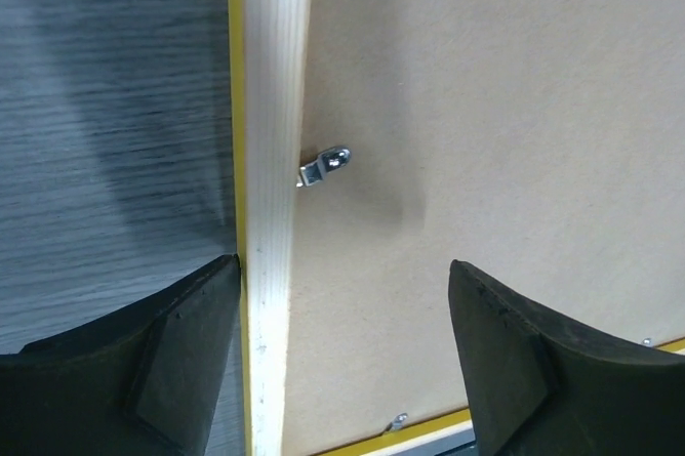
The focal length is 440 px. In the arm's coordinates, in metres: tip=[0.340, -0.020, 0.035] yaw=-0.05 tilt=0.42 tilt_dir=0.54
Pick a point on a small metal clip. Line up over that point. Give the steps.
Small metal clip: pixel (333, 158)
Spot straight below the gripper: (332, 245)
Offset right in the image: about 0.000 m
Offset up in the image: about 0.036 m
Image right, in the arm's axes = (cos(yaw), sin(yaw)) = (cos(-0.05), sin(-0.05)) = (0.999, -0.050)
Image up, in the arm's axes = (-sin(yaw), cos(yaw)) = (0.050, 0.999)
Move = offset right * image right + offset up * image up = 0.000 * (0.999, -0.050) + 0.036 * (0.050, 0.999) = (0.002, 0.036) m
Target = tip + move = (0.340, -0.020) + (0.002, 0.036) = (0.342, 0.016) m
Length of the move = sqrt(0.002^2 + 0.036^2) = 0.036 m
Lined up before moving (within 0.02 m)? 0.036 >= 0.02, so no
